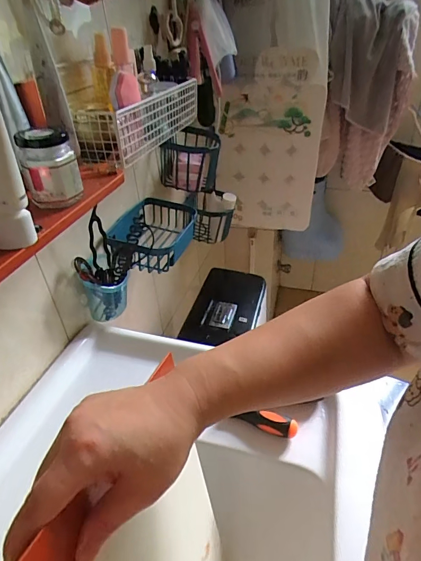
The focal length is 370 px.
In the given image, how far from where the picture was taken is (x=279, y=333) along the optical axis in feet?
0.971

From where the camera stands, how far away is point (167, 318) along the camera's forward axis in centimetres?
107.0

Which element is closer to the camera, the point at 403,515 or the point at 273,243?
the point at 403,515

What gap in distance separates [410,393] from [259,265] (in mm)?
1454

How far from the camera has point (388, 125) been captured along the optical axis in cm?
110.9

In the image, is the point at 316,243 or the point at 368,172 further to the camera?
the point at 316,243

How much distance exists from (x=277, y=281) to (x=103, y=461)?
1708 mm

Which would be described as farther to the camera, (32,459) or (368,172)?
(368,172)

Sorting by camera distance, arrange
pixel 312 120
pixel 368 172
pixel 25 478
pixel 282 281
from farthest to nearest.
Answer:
pixel 282 281 → pixel 368 172 → pixel 312 120 → pixel 25 478

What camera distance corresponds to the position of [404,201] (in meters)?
1.182

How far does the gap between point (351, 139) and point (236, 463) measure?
1.008m

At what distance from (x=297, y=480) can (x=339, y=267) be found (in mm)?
1451

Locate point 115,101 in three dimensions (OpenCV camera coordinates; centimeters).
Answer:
(-12.6, -23.7, 49.6)

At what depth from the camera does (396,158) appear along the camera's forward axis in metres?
1.236

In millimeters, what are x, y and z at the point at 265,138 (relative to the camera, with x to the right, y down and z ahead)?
(151, -392, 1031)

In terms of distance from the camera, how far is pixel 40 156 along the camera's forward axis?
355 millimetres

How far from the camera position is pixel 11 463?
0.460 m

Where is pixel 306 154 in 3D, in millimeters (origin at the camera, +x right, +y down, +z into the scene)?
(275, -361, 1074)

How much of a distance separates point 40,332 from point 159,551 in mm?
310

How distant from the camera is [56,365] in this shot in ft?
1.857

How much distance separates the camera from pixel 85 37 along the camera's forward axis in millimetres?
525

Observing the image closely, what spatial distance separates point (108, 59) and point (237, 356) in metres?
0.517

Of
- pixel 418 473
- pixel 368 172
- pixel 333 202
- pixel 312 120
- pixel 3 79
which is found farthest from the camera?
pixel 333 202
